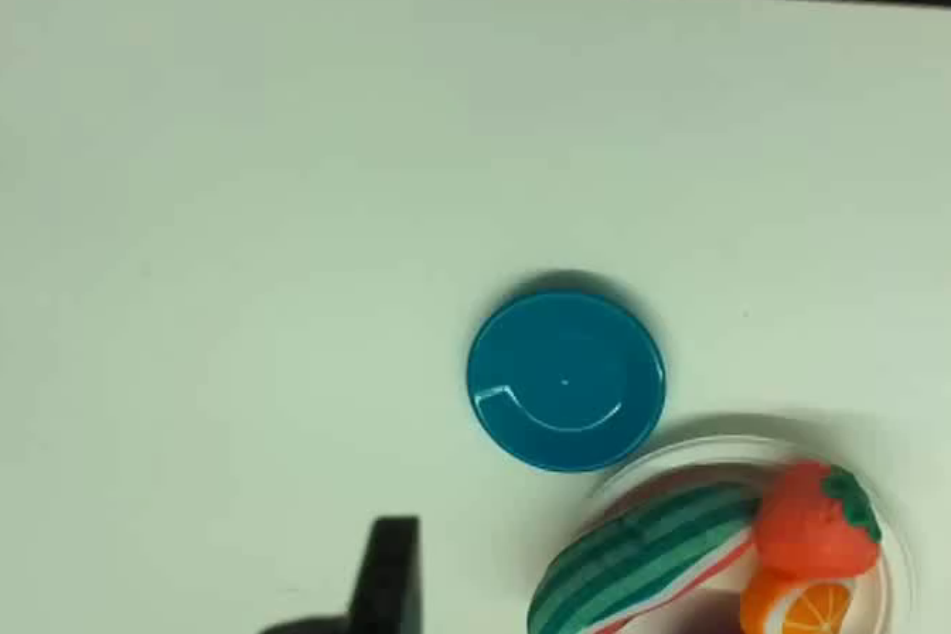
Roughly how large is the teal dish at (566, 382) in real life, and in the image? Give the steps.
Real size ~ 10.1 cm
Edge pixels: (466, 381), (665, 381)
Size in pixels = 665 - 466 = 199 px
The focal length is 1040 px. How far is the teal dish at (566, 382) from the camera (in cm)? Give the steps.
Depth = focal length * real size / size in pixels = 1040 * 10.1 / 199 = 52.8 cm
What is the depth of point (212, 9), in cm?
48.9
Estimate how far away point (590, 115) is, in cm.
48.1
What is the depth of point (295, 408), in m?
0.560
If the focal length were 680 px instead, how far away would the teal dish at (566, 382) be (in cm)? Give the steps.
Depth = focal length * real size / size in pixels = 680 * 10.1 / 199 = 34.5 cm
